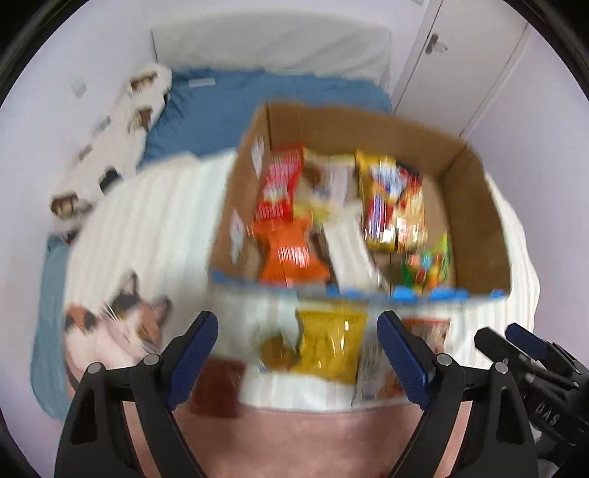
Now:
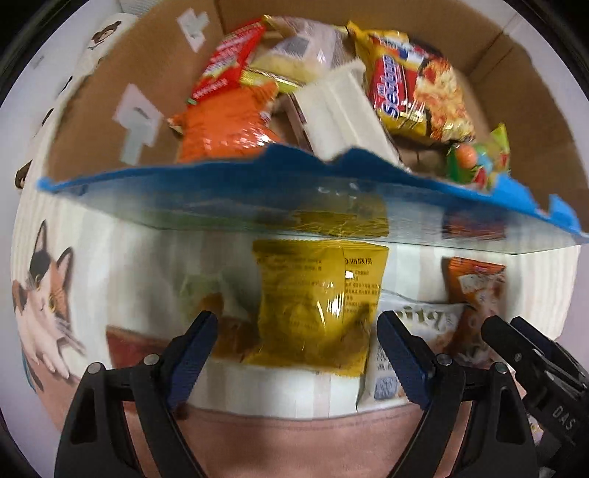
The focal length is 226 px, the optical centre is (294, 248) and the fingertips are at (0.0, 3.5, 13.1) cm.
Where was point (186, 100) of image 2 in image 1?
[253, 214]
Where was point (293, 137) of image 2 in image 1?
[321, 253]
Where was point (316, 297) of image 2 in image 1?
[331, 337]
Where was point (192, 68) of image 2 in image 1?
[257, 189]
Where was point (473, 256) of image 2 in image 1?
[424, 315]
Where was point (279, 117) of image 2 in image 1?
[313, 239]
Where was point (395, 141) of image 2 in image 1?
[377, 253]
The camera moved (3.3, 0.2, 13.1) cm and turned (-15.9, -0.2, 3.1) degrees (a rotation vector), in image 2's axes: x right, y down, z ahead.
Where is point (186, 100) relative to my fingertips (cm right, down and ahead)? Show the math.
Same point in image 1: (253, 214)
Lens distortion: too large to triangulate
Depth by eye ≈ 14.4 cm
Right of the camera ≈ -9.1 cm
Down from the camera ≈ -12.4 cm
Offset = (right, down, depth) - fingertips = (-9.1, -12.4, 14.4) - (0.0, 3.5, 13.1) = (-9.1, -15.9, 1.3) cm
Between the fingers? no
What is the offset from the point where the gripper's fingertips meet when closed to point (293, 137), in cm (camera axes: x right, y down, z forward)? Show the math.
Same point in image 1: (321, 253)
Lens distortion: too large to triangulate
Depth by eye ≈ 14.0 cm
Right of the camera ≈ 0.0 cm
Down from the camera ≈ -7.5 cm
Offset = (right, down, depth) - fingertips = (0.0, -7.5, 14.0) - (0.0, 3.5, 13.1) = (0.0, -11.0, 0.9) cm
Between the fingers? no
